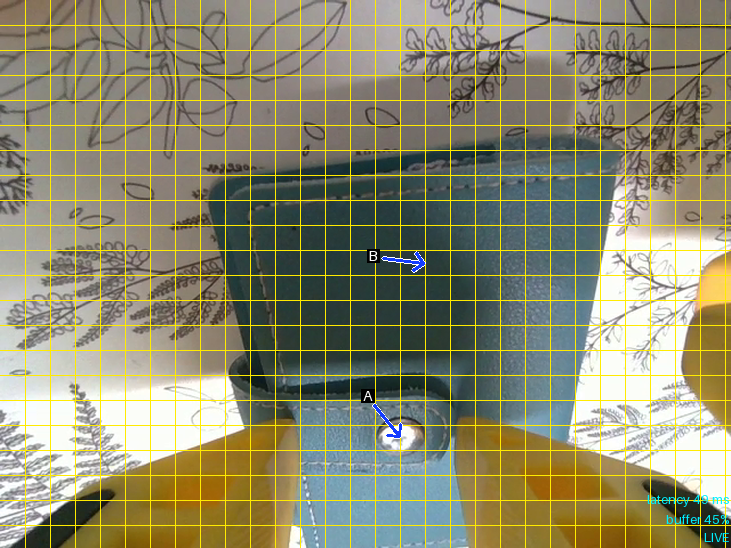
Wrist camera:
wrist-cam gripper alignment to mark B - Right by 1 centimetre, up by 4 centimetres
